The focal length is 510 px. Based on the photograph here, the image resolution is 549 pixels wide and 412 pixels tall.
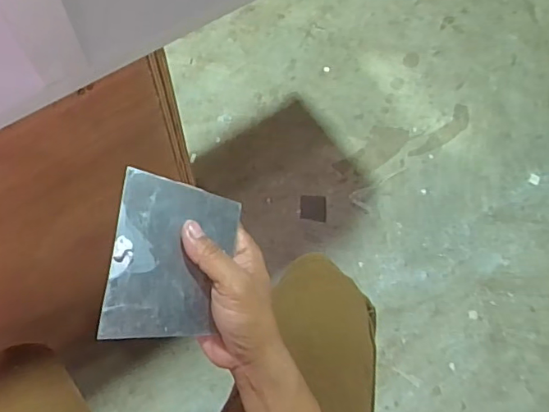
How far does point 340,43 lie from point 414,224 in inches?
18.86

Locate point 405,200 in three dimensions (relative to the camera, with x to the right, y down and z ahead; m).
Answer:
(0.277, -0.011, 1.100)

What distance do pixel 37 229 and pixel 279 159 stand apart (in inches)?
24.45

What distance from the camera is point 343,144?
1.153m

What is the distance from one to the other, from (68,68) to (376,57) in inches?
37.65

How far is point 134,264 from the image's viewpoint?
367 mm

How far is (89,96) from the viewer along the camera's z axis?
0.442 meters

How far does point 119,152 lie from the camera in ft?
1.760

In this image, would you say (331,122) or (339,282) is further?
(331,122)

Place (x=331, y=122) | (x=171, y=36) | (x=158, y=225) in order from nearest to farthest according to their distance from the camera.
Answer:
(x=158, y=225)
(x=171, y=36)
(x=331, y=122)

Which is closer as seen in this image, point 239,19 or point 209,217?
point 209,217

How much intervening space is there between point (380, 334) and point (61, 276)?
0.576 m

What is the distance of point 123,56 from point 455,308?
78.8 centimetres

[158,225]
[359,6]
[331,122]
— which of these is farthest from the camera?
[359,6]

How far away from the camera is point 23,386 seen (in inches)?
23.74

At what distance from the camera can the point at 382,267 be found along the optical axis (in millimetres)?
1023

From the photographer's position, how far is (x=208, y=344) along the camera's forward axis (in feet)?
1.284

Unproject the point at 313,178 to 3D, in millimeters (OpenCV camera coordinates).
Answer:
(81, -58, 1089)

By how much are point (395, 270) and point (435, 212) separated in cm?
17.0

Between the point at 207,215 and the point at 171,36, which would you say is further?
the point at 171,36

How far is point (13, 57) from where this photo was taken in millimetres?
358

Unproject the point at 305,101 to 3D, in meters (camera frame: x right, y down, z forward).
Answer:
(0.071, -0.241, 1.185)

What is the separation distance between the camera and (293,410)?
380 mm
